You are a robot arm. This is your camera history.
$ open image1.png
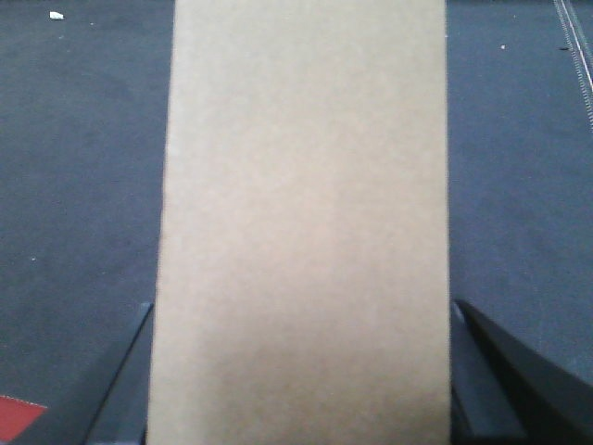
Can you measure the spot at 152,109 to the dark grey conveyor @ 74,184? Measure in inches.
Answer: 7.0 inches.
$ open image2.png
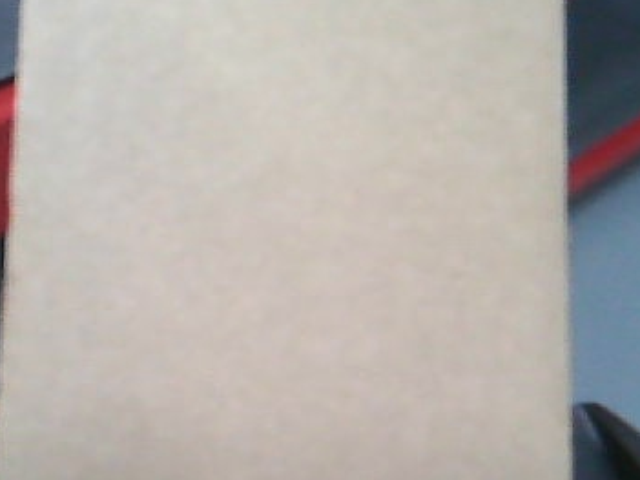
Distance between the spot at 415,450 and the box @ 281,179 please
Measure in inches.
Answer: 1.1 inches.
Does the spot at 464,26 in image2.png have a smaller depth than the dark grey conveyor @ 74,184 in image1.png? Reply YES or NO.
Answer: YES.
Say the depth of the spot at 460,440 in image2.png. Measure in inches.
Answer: 3.2 inches.
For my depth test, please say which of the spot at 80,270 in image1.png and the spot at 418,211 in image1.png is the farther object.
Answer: The spot at 80,270 in image1.png.
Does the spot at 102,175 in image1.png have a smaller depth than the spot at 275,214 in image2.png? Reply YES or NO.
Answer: NO.
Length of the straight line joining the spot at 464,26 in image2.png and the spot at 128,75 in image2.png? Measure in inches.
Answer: 1.3 inches.
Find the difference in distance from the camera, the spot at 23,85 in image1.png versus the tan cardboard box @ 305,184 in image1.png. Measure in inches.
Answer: 28.8 inches.
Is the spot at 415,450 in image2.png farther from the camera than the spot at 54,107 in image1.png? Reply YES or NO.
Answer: NO.
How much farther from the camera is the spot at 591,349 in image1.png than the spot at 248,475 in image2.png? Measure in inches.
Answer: 12.1 inches.
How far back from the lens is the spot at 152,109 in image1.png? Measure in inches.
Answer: 28.2 inches.
